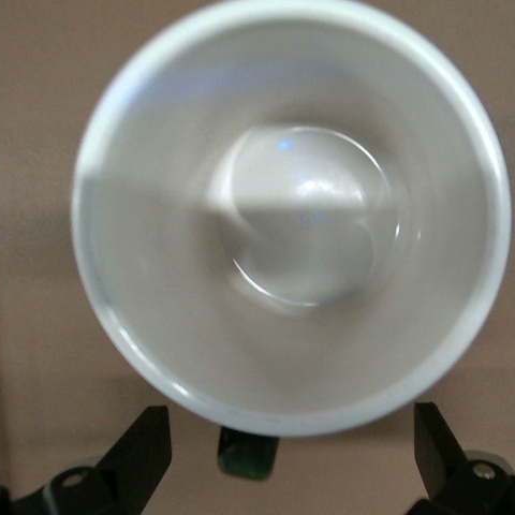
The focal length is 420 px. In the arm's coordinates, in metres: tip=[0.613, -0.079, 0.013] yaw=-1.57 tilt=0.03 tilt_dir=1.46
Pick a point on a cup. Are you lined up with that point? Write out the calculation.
Cup: at (292, 201)
Where the gripper would land: (296, 389)
Offset right in the image ~ 0.000 m
Offset up in the image ~ 0.082 m
Image right, in the arm's axes = (cos(yaw), sin(yaw)) = (cos(-1.57), sin(-1.57)) = (0.001, -1.000)
Image up, in the arm's axes = (-sin(yaw), cos(yaw)) = (1.000, 0.001)
Move = offset right * image right + offset up * image up = 0.000 * (0.001, -1.000) + 0.082 * (1.000, 0.001) = (0.082, 0.000) m
Target = tip + move = (0.613, -0.079) + (0.082, 0.000) = (0.695, -0.079) m
Length of the move = sqrt(0.082**2 + 0.000**2) = 0.082 m
Lined up (within 0.02 m)? 0.082 >= 0.02, so no
